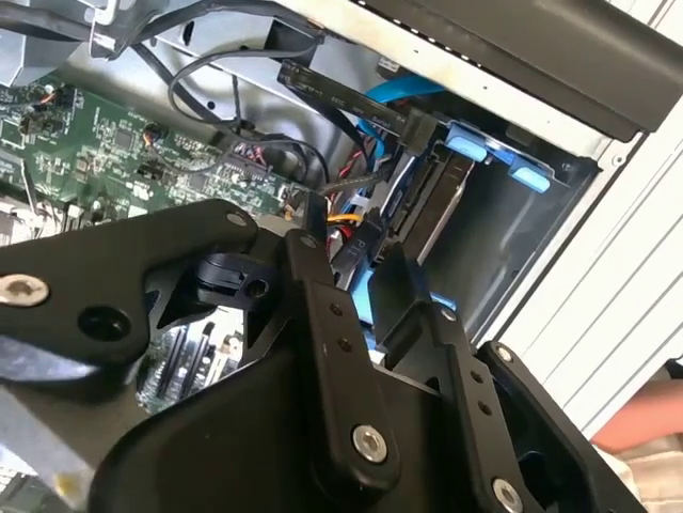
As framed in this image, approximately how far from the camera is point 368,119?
0.148m

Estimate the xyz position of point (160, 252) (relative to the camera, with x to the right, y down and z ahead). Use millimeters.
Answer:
(-37, -1, 85)

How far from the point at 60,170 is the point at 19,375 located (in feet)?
1.025

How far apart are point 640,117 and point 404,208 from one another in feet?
0.309

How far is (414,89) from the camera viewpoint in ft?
0.530

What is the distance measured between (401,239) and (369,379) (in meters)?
0.124

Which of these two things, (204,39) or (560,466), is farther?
(204,39)

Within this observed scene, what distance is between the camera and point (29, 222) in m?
0.325

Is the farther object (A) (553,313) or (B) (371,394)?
(A) (553,313)

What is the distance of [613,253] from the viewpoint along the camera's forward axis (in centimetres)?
36.9

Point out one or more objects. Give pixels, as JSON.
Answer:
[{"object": "blue cable", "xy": [410, 88]}]

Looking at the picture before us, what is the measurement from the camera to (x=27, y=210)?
0.320m

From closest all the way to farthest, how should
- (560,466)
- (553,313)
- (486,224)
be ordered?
(560,466)
(486,224)
(553,313)

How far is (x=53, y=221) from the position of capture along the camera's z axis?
0.327m

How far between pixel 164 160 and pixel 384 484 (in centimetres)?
30.1

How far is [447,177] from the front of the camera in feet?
0.599

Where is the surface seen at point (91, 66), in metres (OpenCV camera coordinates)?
(-0.176, -0.133, 0.294)

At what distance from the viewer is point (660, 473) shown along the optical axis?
0.522 meters
